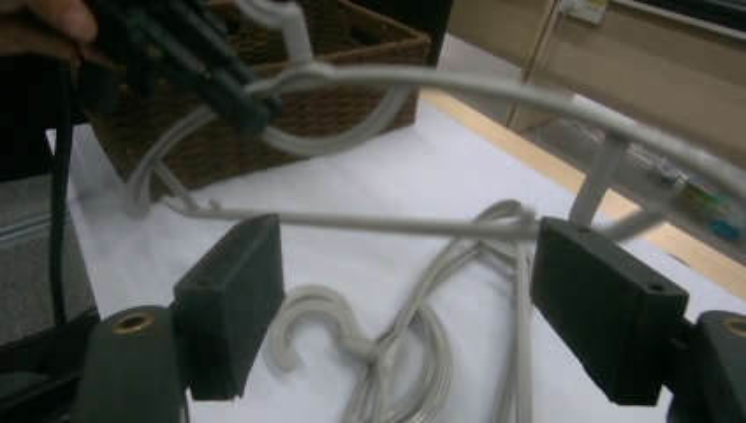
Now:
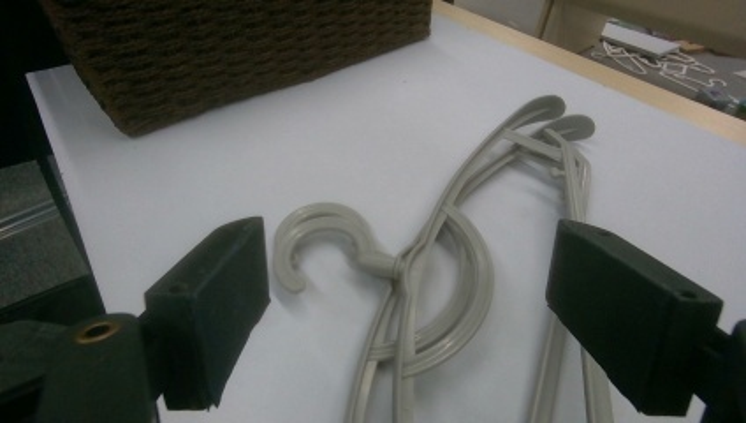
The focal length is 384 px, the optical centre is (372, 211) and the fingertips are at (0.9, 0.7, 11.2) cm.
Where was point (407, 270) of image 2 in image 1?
[382, 354]
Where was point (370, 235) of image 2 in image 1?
[352, 319]
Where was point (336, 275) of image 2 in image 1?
[322, 354]
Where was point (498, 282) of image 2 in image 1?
[456, 369]
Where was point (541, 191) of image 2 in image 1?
[497, 283]
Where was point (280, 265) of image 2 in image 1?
[275, 342]
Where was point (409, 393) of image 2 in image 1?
out of view
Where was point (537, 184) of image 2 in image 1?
[495, 276]
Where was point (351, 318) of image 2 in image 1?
[332, 395]
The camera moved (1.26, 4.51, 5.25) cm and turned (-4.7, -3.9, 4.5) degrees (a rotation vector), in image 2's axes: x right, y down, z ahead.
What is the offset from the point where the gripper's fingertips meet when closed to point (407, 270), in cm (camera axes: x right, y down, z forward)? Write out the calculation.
In image 1: (382, 354)
Lens distortion: small
Corrected for the turn = (382, 354) rotated by (4.7, 3.9, -4.5) degrees = (417, 318)
Parallax in y = 318 - 270 = 48 px
Pixels from centre = 318 - 211 = 107 px
Depth = (focal length * move down - pixels from centre * move ahead) / parallax = (384 * 4.51 - 107 * 5.25) / 48 = (1731.84 - 561.75) / 48 = 1170.09 / 48 = 24.4 cm
Right of the camera = (x - centre x) * depth / focal length = (407 - 372) * 24.4 / 384 = 2.2 cm
Down from the camera = (y - centre y) * depth / focal length = (270 - 211) * 24.4 / 384 = 3.7 cm
From the fingertips = (right, down, depth) - fingertips = (2.2, 3.7, 24.4) - (0.9, 0.7, 11.2) = (1.3, 3.0, 13.2) cm
Is that point where the fingertips would close? no
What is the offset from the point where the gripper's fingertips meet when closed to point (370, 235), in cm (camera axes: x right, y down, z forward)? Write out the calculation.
In image 1: (352, 319)
Lens distortion: small
Corrected for the turn = (352, 319) rotated by (4.7, 3.9, -4.5) degrees = (385, 286)
Parallax in y = 286 - 235 = 51 px
Pixels from centre = 286 - 211 = 75 px
Depth = (focal length * move down - pixels from centre * move ahead) / parallax = (384 * 4.51 - 75 * 5.25) / 51 = (1731.84 - 393.75) / 51 = 1338.09 / 51 = 26.2 cm
Right of the camera = (x - centre x) * depth / focal length = (370 - 372) * 26.2 / 384 = -0.1 cm
Down from the camera = (y - centre y) * depth / focal length = (235 - 211) * 26.2 / 384 = 1.6 cm
From the fingertips = (right, down, depth) - fingertips = (-0.1, 1.6, 26.2) - (0.9, 0.7, 11.2) = (-1.0, 0.9, 15.0) cm
Is that point where the fingertips would close? no
